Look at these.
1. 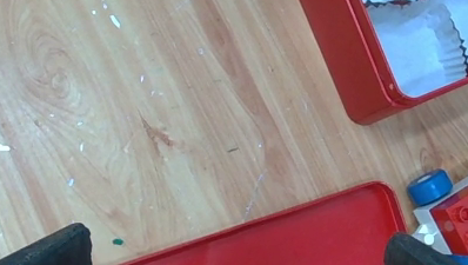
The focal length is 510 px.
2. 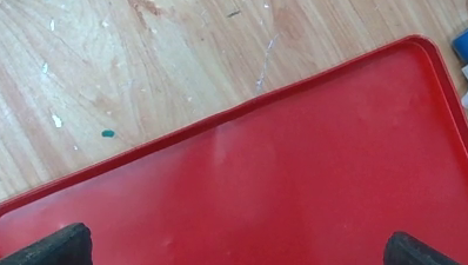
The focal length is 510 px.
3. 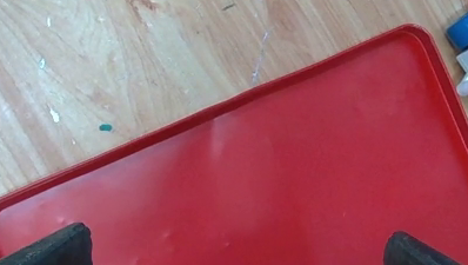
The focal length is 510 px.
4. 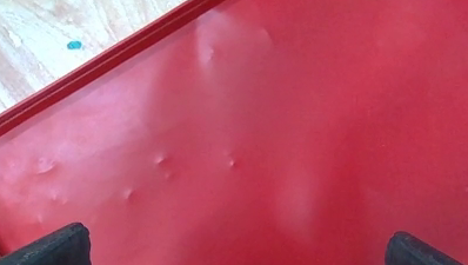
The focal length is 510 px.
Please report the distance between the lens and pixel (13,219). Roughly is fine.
216 mm
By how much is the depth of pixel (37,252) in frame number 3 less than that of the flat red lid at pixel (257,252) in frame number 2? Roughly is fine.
134 mm
